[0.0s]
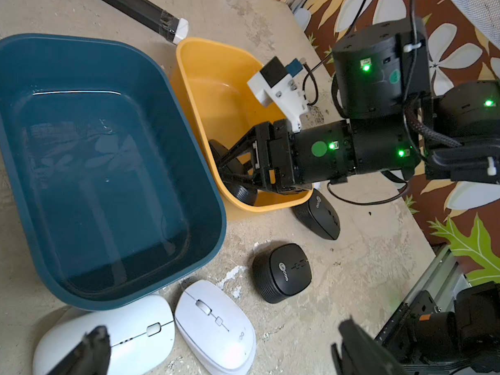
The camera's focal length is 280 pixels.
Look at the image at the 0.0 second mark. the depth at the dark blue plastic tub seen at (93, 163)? Roughly 28.6 centimetres
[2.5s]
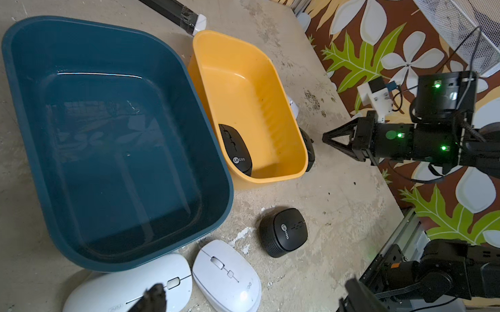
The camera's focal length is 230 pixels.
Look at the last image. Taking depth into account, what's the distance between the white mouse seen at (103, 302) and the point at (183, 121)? Roughly 20.4 centimetres
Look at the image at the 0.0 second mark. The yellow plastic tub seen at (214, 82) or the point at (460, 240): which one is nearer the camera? The yellow plastic tub seen at (214, 82)
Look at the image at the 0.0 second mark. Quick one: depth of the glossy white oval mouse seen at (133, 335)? Roughly 22.3 centimetres
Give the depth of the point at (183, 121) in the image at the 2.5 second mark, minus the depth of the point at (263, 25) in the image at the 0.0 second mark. -33.2 centimetres
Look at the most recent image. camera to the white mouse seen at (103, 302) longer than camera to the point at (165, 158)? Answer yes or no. No
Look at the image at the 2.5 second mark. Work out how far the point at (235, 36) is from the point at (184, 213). Roughly 40.1 centimetres
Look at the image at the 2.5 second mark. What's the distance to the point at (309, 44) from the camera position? Roughly 73.4 centimetres
